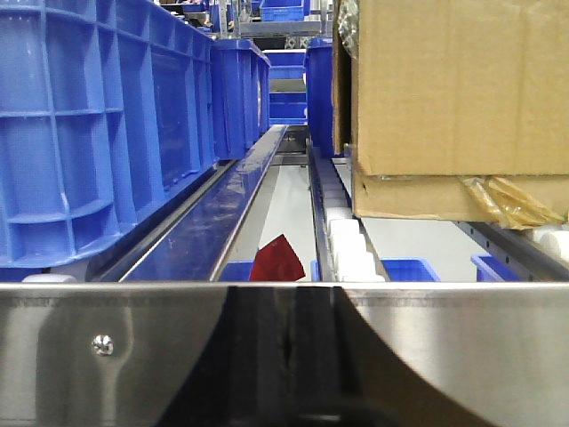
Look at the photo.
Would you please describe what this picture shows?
Blue plastic bins and tan cardboard boxes sit along metal rails and white rollers, with a small red object between the rails and a shiny metal bar in front.

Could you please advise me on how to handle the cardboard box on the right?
Support it from underneath; avoid crushing it.

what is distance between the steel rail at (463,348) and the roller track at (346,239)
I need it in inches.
5.1 in

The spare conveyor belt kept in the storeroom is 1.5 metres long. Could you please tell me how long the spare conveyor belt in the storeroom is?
The spare conveyor belt is 1.5 metres long.

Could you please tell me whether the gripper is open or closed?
Can't tell; it's too blurry.

